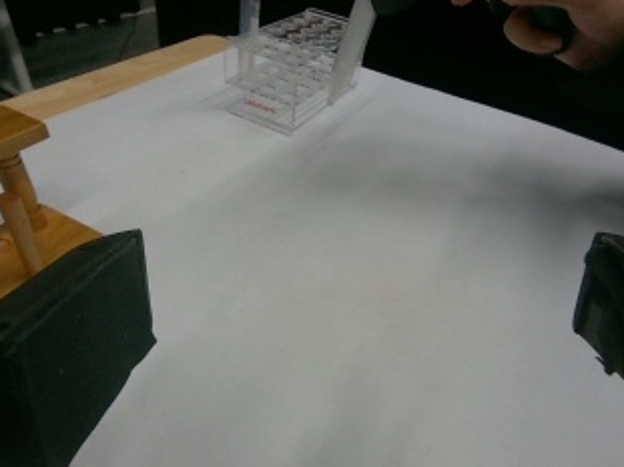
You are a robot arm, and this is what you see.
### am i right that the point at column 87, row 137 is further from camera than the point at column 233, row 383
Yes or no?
yes

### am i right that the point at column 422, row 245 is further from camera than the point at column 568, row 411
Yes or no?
yes

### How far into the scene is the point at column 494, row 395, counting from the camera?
Close to 235 mm.

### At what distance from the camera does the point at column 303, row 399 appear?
Estimated at 224 mm.

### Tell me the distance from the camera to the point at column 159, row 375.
Maybe 226 mm.

